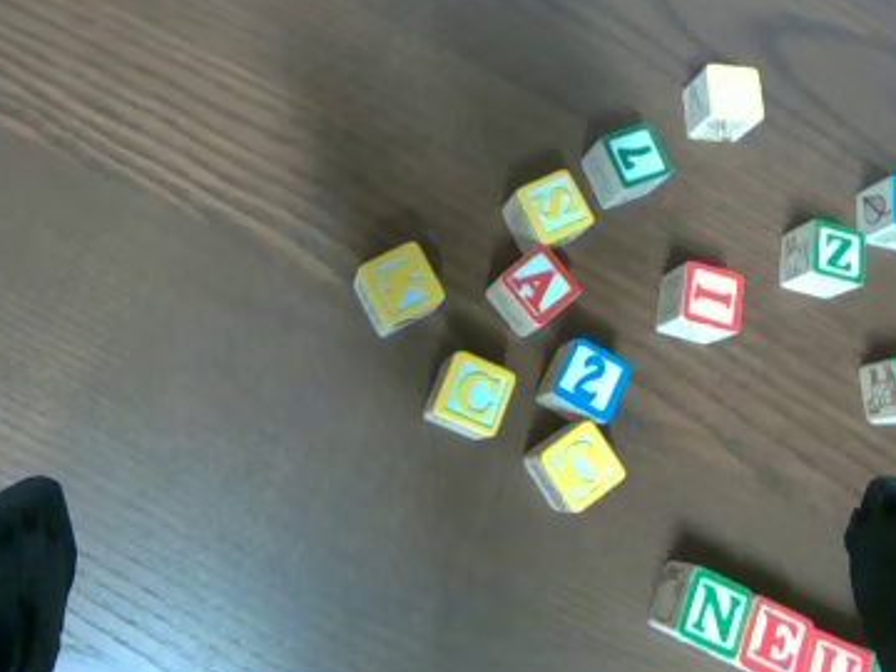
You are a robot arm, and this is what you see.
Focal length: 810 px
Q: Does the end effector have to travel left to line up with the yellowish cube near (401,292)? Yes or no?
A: Yes
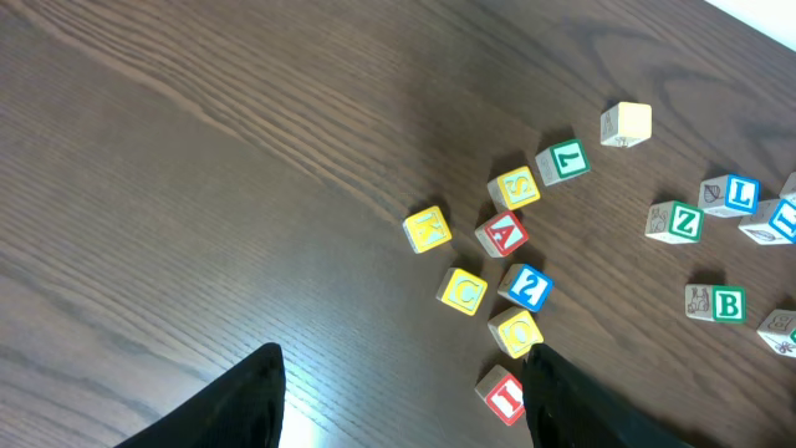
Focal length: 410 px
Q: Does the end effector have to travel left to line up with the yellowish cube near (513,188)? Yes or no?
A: No
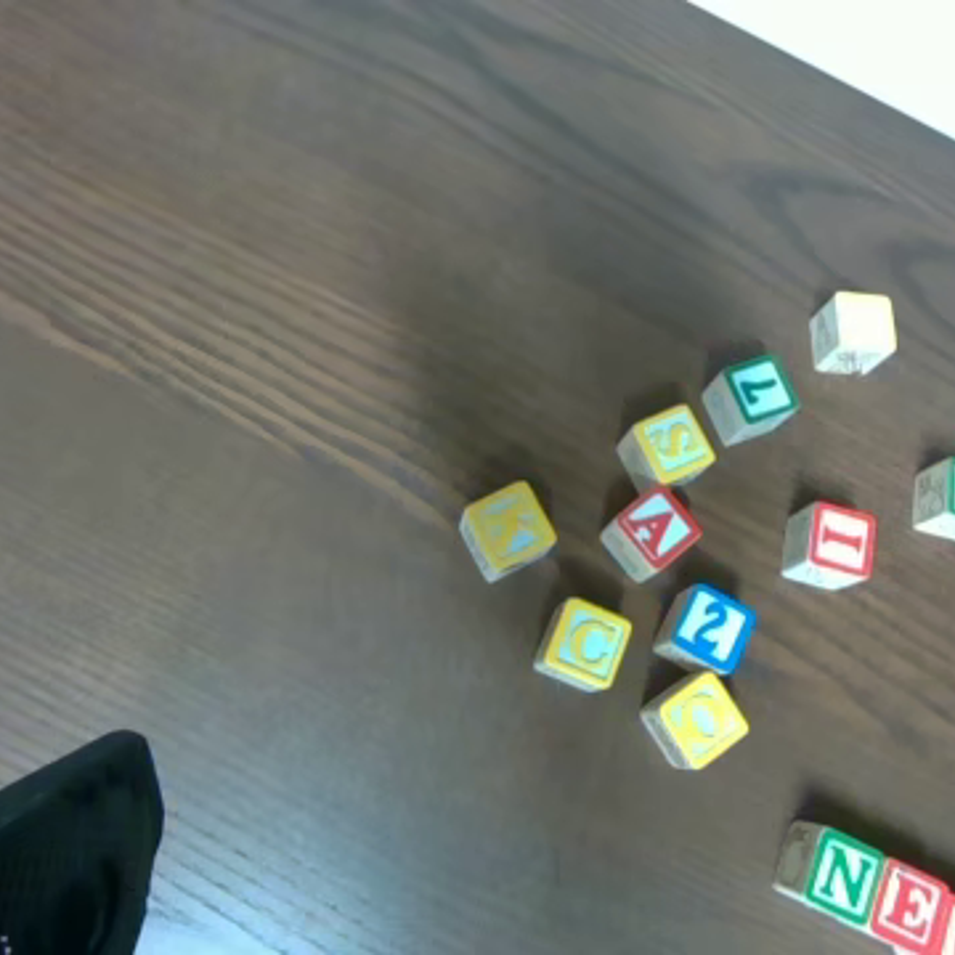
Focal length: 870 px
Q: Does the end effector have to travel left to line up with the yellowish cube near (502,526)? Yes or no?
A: Yes
